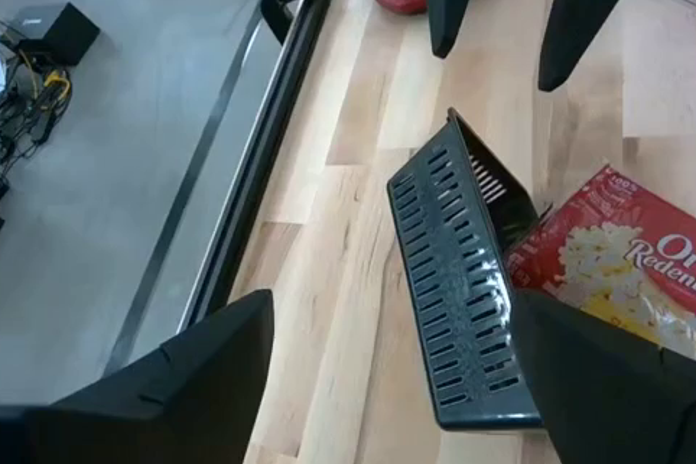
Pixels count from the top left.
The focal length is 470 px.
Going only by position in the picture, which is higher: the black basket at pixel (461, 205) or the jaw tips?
The black basket at pixel (461, 205) is higher in the picture.
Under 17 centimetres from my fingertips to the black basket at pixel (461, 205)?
Yes.
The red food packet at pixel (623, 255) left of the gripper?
No.
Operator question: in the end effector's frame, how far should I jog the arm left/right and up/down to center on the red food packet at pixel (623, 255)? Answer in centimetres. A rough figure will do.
Go 13 centimetres right and 4 centimetres down.
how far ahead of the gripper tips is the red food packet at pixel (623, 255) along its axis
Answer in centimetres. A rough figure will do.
Around 12 centimetres to go.
